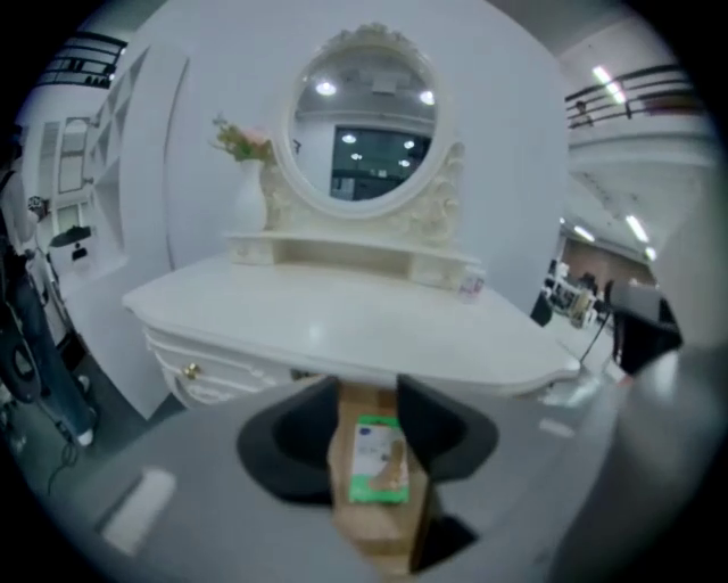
Q: Need the farther of the spot at (x=281, y=190) and the spot at (x=311, y=311) from the camera.
A: The spot at (x=281, y=190)
Q: does the spot at (x=216, y=309) sit closer to the lens than the spot at (x=511, y=187) does
A: Yes
Q: Quick sanity check: the spot at (x=514, y=319) more than 20cm out from the camera?
A: Yes
Q: Estimate the camera's range to the spot at (x=358, y=199).
A: 47.4cm
Q: How far from the camera would you say the spot at (x=511, y=367) is?
A: 18.3cm
